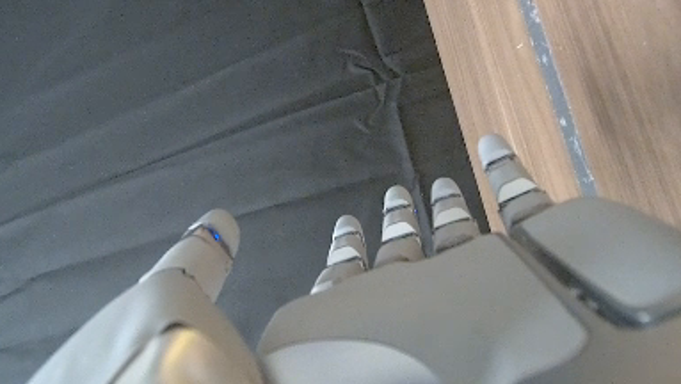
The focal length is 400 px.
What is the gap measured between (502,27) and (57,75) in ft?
2.055

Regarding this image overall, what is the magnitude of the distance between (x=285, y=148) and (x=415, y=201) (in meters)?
0.179

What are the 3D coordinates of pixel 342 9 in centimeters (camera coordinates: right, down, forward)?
(0.2, -23.0, 52.8)

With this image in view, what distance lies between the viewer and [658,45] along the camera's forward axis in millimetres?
154

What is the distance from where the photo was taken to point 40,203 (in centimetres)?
56.4

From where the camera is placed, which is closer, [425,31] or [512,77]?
[512,77]

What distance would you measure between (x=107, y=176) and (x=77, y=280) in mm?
135

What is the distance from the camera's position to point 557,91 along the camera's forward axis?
9.42 inches

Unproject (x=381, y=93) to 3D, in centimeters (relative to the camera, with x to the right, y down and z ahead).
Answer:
(5.2, -11.9, 51.0)

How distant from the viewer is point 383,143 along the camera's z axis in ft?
1.653

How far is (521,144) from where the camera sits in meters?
0.316

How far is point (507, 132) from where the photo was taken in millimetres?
343

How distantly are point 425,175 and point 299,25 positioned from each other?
25.5 centimetres

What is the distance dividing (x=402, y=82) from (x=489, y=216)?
186mm

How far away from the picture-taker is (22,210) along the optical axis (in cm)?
56.7

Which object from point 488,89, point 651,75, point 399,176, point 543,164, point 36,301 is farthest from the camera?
point 36,301

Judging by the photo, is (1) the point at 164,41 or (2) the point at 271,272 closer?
(2) the point at 271,272

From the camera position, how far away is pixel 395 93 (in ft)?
1.667

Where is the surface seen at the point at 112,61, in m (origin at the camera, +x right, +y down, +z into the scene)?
(-0.340, -0.180, 0.572)

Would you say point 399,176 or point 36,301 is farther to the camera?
point 36,301

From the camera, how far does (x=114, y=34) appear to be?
0.576 metres

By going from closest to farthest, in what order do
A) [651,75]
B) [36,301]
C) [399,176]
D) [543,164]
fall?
[651,75], [543,164], [399,176], [36,301]

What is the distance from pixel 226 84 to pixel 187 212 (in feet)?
0.559
